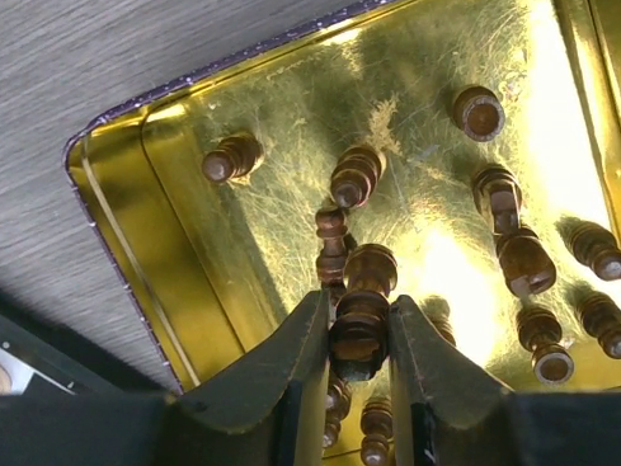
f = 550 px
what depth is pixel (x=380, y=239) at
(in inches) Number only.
8.5
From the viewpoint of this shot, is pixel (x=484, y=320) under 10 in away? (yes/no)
Yes
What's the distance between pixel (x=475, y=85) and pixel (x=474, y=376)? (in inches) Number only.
5.1
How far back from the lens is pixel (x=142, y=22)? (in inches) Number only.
8.3
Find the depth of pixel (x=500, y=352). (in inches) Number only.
8.6
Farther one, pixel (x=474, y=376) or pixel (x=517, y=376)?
pixel (x=517, y=376)
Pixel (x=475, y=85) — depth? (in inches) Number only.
7.4
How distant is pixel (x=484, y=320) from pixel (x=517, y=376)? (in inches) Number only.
1.2
